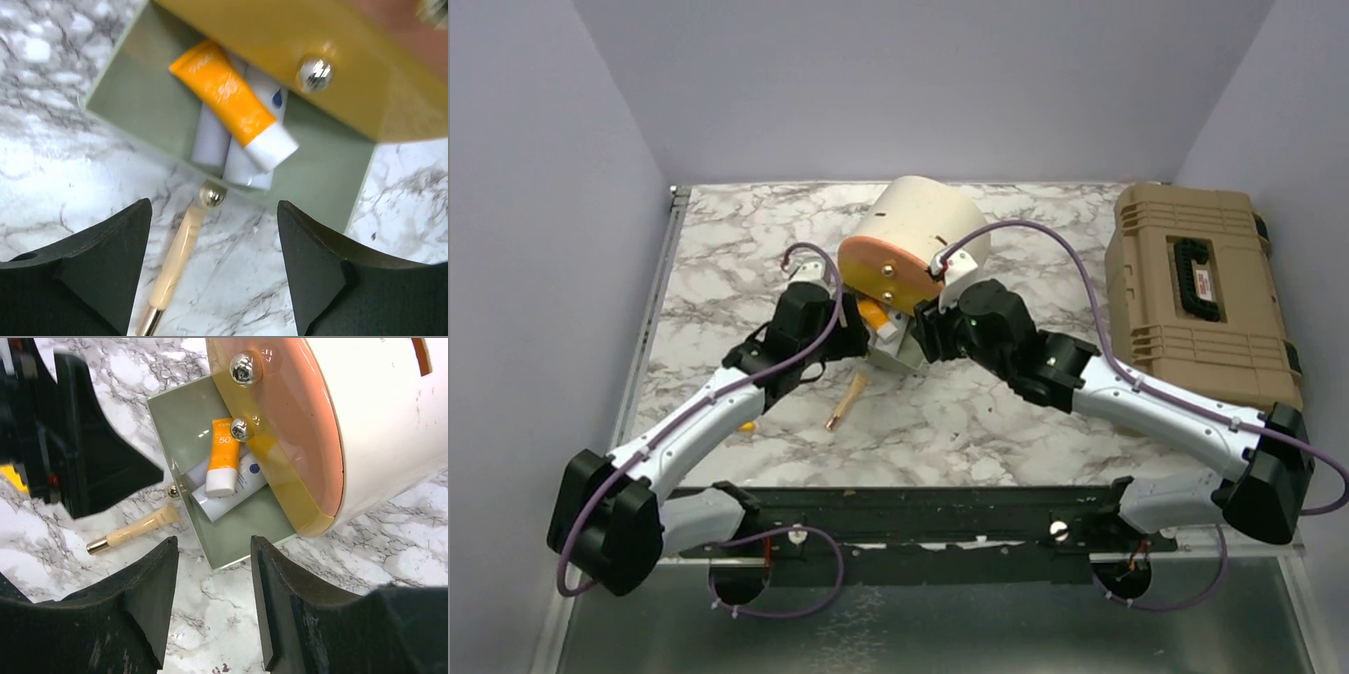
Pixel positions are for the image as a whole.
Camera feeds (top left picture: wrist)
Measured left/right from the fingertips, the drawer at (140, 98) sits 5.7 centimetres to the left.
Only counting the approach direction, the beige tube at (175, 259) is forward of the fingertip plane by 1.9 centimetres.
The lateral shift required before the jaws line up with the beige tube at (175, 259) is 4.1 centimetres to the left.
Judging by eye, the drawer at (140, 98) is 20.2 centimetres from the camera.
